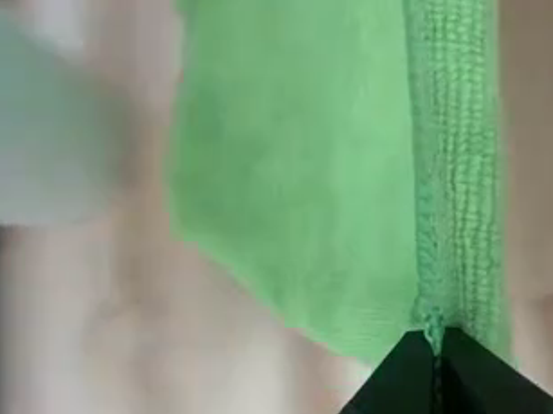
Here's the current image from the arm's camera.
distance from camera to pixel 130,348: 33.7 cm.
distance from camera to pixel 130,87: 37.0 cm.
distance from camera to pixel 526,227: 25.4 cm.
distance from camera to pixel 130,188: 35.7 cm.
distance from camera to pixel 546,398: 6.8 cm.
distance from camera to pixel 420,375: 8.0 cm.
